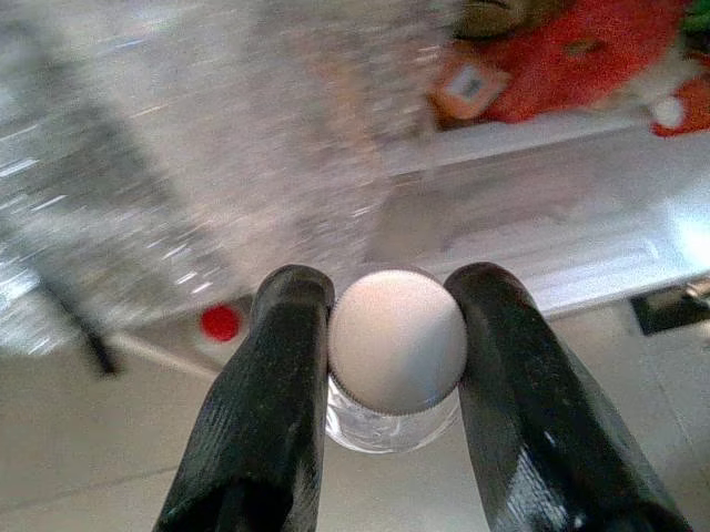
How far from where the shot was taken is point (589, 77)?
0.374 m

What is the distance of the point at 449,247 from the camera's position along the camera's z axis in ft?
2.083

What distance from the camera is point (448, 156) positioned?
0.404 m

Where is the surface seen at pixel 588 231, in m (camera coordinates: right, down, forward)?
(0.338, -0.047, 0.657)

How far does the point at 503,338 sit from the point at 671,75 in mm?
422

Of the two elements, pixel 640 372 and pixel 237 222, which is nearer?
pixel 237 222

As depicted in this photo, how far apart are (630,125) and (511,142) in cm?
11.5

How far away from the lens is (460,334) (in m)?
0.084

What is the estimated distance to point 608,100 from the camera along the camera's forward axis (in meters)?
0.388

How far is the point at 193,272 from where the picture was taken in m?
0.162

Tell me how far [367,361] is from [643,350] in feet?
2.423

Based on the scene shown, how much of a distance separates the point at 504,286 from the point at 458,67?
1.064ft

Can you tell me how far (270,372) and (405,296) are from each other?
33mm

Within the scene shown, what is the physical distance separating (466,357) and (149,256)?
109mm

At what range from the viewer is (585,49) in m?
0.364

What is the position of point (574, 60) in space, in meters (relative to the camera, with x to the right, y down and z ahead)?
(0.179, -0.169, 0.370)

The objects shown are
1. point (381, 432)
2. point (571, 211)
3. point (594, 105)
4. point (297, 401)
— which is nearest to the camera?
point (297, 401)

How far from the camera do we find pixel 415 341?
0.083 m

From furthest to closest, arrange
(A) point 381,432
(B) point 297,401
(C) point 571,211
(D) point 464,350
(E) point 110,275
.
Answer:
(C) point 571,211 > (E) point 110,275 > (A) point 381,432 > (D) point 464,350 > (B) point 297,401

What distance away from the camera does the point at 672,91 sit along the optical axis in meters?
0.384

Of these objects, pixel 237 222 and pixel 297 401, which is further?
pixel 237 222

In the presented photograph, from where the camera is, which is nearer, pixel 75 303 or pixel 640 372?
pixel 75 303

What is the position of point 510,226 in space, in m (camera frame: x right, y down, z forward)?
(0.213, -0.051, 0.630)
